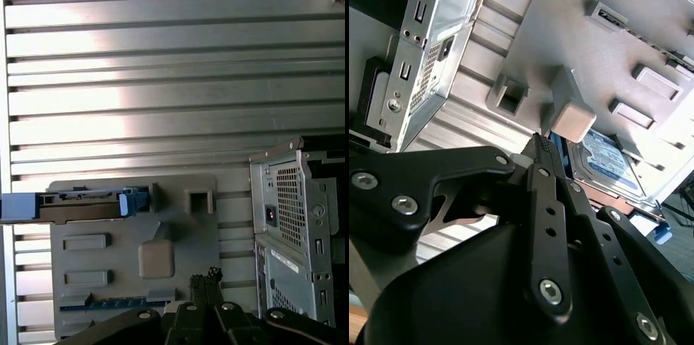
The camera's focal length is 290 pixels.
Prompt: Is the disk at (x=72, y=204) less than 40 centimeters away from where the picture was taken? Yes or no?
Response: yes

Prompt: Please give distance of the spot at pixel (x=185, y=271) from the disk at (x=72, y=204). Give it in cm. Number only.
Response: 19.8

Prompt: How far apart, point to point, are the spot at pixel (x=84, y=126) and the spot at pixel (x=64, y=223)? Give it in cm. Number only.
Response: 19.1

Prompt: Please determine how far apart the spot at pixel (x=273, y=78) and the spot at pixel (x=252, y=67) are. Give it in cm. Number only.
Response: 3.3

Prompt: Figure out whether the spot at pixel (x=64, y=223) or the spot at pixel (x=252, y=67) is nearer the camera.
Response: spot at pixel (x=64, y=223)

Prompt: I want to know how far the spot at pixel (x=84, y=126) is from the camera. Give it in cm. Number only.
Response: 38.4

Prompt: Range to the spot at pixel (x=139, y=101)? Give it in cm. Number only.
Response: 38.2

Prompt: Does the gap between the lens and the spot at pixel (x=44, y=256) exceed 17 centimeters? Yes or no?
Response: yes

